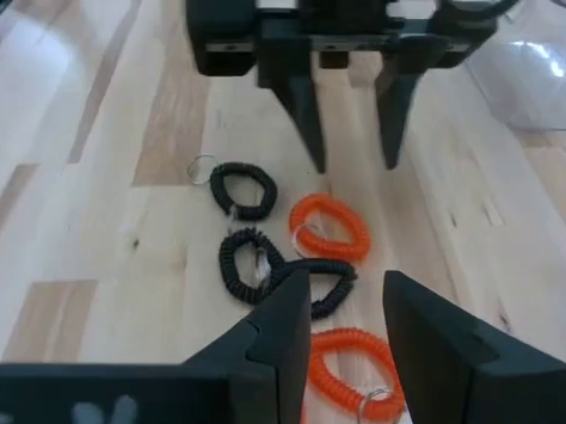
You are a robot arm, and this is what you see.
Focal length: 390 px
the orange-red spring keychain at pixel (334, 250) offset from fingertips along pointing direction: 4.9 in
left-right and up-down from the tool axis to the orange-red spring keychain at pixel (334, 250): right by 0.2 in / down by 1.9 in
